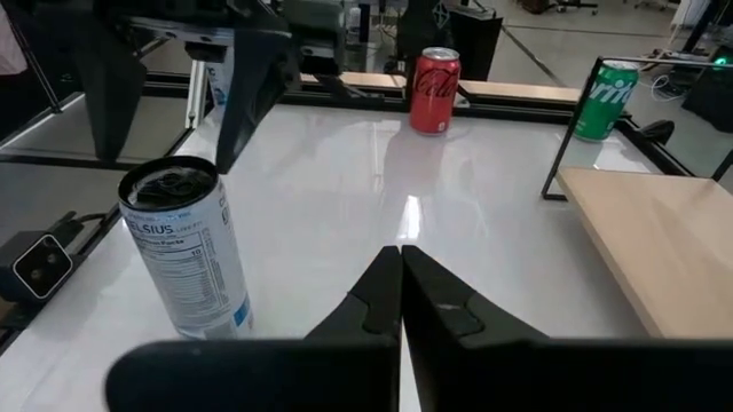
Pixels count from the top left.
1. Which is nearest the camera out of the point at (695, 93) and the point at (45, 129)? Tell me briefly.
Closer: the point at (45, 129)
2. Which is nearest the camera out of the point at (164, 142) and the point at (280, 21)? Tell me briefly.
Closer: the point at (280, 21)
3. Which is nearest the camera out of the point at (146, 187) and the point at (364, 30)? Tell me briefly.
Closer: the point at (146, 187)
